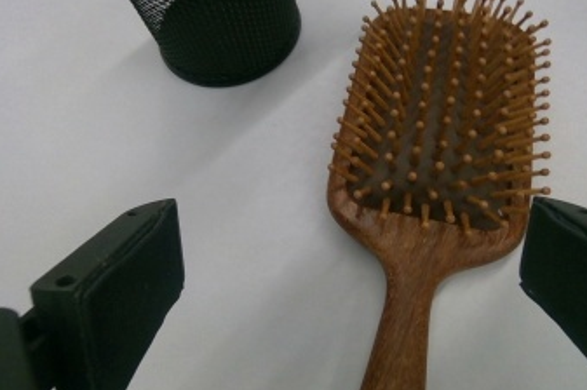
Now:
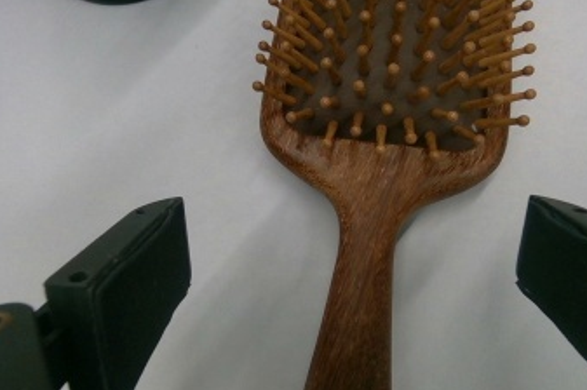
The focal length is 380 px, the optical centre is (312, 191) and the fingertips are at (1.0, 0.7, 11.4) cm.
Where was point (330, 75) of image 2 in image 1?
[387, 163]
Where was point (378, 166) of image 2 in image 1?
[421, 237]
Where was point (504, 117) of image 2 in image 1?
[524, 206]
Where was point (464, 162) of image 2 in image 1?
[491, 239]
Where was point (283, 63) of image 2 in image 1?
[348, 148]
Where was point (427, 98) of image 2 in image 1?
[463, 188]
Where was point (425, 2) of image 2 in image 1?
[464, 114]
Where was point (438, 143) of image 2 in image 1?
[470, 223]
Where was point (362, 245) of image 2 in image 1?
[405, 300]
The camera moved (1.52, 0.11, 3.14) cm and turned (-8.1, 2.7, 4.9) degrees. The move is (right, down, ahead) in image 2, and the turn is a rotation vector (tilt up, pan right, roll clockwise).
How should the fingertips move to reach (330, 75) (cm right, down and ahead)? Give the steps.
Same point in image 1: (387, 163)
Lens distortion: small
With the camera's turn undone = (387, 163) rotated by (8.1, -2.7, -4.9) degrees = (365, 103)
Parallax in x = 365 − 330 = 35 px
Pixels from centre = 365 − 312 = 53 px
Depth = (focal length × move right − pixels from centre × move ahead) / parallax = (380 × 1.52 − 53 × 3.14) / 35 = (577.6 − 166.42) / 35 = 411.18 / 35 = 11.7 cm
Right of the camera = (x − centre x) × depth / focal length = (330 − 312) × 11.7 / 380 = 0.6 cm
Down from the camera = (y − centre y) × depth / focal length = (75 − 191) × 11.7 / 380 = -3.6 cm
Offset = (right, down, depth) − fingertips = (0.6, -3.6, 11.7) − (1.0, 0.7, 11.4) = (-0.4, -4.3, 0.3) cm
Would the fingertips close on that exact spot? no
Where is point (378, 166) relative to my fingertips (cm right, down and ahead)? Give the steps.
Same point in image 1: (421, 237)
Lens distortion: small
With the camera's turn undone = (421, 237) rotated by (8.1, -2.7, -4.9) degrees = (403, 174)
Parallax in x = 403 − 378 = 25 px
Pixels from centre = 403 − 312 = 91 px
Depth = (focal length × move right − pixels from centre × move ahead) / parallax = (380 × 1.52 − 91 × 3.14) / 25 = (577.6 − 285.74) / 25 = 291.86 / 25 = 11.7 cm
Right of the camera = (x − centre x) × depth / focal length = (378 − 312) × 11.7 / 380 = 2.0 cm
Down from the camera = (y − centre y) × depth / focal length = (166 − 191) × 11.7 / 380 = -0.8 cm
Offset = (right, down, depth) − fingertips = (2.0, -0.8, 11.7) − (1.0, 0.7, 11.4) = (1.0, -1.5, 0.3) cm
Would the fingertips close on that exact spot? maybe
